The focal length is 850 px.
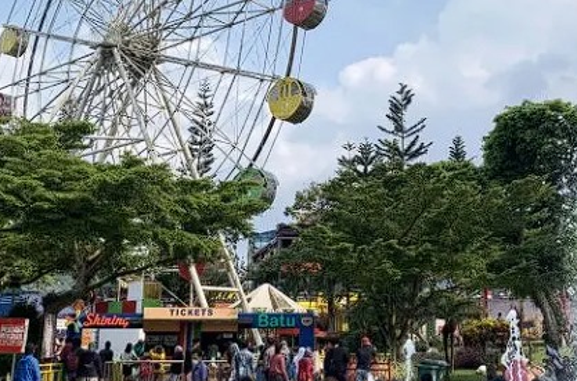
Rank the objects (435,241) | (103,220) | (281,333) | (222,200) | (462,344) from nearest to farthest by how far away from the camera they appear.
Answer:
(103,220) < (222,200) < (435,241) < (281,333) < (462,344)

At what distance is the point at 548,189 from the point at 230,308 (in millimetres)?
11359

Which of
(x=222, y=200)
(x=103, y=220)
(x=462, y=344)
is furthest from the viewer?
(x=462, y=344)

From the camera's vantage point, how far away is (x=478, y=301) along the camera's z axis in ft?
117

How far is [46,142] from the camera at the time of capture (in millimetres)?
16531

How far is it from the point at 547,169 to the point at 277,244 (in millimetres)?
36451

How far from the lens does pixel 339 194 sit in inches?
987

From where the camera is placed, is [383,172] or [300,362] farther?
[383,172]

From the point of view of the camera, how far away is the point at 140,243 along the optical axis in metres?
16.8

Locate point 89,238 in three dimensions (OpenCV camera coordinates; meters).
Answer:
(-3.51, 0.85, 15.30)

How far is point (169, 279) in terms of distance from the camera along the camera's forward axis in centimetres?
4145

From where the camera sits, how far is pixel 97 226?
14950 millimetres

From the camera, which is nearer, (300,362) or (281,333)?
(300,362)

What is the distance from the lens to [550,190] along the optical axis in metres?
28.8

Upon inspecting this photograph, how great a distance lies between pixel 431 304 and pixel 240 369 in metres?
8.25

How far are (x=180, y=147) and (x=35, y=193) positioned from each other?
44.1 feet

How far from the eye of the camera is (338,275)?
78.7ft

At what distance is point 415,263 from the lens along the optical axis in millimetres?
22415

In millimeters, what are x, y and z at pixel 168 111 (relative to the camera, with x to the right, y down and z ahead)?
(-3907, -2575, 27885)

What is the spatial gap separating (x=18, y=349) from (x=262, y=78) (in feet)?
49.2

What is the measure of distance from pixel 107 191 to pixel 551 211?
19.3 metres

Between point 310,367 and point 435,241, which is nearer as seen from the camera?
point 310,367

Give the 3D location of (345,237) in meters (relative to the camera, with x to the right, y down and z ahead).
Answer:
(1.57, 1.30, 23.42)
